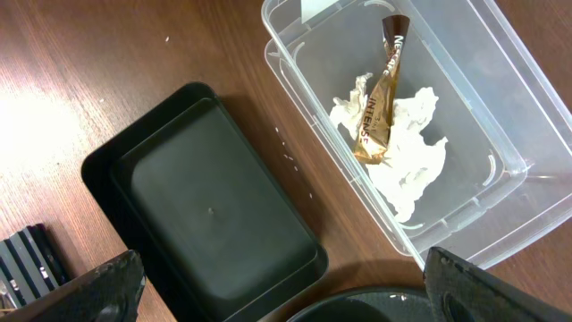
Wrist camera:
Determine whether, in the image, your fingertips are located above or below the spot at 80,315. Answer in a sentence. In the image, the fingertips are above the spot at 80,315.
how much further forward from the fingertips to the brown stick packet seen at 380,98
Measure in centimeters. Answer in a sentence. Measured along the approach axis, the fingertips are short of the brown stick packet seen at 380,98 by 26.1 cm.
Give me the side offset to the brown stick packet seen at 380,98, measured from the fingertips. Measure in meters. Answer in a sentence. The left/right gap between the gripper fingers and the brown stick packet seen at 380,98 measures 0.108 m right.
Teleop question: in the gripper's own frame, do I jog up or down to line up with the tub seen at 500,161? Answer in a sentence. In the tool frame, pointing straight at the tub seen at 500,161 requires the gripper to move down.
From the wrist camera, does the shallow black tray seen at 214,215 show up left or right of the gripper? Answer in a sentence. Relative to the end effector, the shallow black tray seen at 214,215 falls on the left.
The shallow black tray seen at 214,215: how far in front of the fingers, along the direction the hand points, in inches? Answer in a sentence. Projected onto the approach axis, the distance from the fingertips to the shallow black tray seen at 214,215 comes to 9.1 in.
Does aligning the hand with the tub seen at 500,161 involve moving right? Yes
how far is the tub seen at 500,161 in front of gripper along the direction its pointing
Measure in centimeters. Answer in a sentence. The approach depth from the fingertips to the tub seen at 500,161 is about 25.1 cm.
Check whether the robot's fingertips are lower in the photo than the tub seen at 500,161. Yes.
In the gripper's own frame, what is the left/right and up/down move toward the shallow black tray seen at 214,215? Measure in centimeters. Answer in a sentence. The alignment correction needed for the shallow black tray seen at 214,215 in the tool frame is 9.1 cm left and 15.1 cm down.
